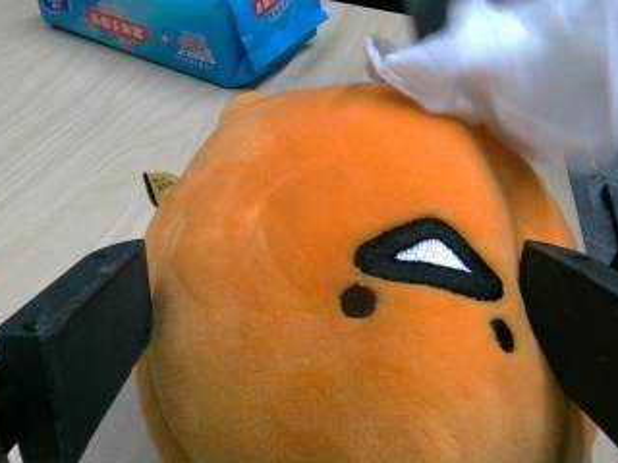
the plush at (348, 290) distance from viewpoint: 8.4cm
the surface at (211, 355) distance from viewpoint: 8.5cm
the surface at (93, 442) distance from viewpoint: 13.6cm
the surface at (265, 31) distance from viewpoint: 28.4cm
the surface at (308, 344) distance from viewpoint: 8.1cm
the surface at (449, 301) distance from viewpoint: 8.4cm
